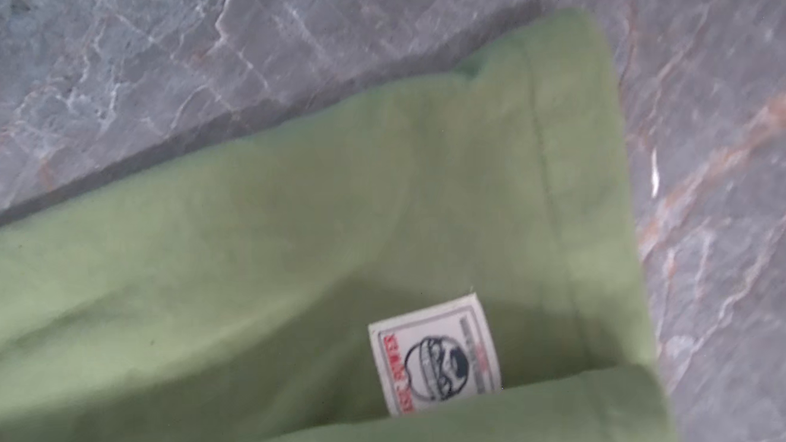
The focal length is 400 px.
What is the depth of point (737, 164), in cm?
13.7
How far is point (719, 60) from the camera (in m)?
0.133
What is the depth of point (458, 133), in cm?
12.9
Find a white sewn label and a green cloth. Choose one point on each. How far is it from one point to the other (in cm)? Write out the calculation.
White sewn label: at (436, 358), depth ≈ 13.8 cm
Green cloth: at (100, 390), depth ≈ 14.5 cm
Offset in the image plane ≈ 12.1 cm
Depth offset = 14.5 − 13.8 = 0.7 cm
Straight-line distance = √(offset in the image plane² + depth offset²) = √(12.1² + 0.7²) = 12.1 cm
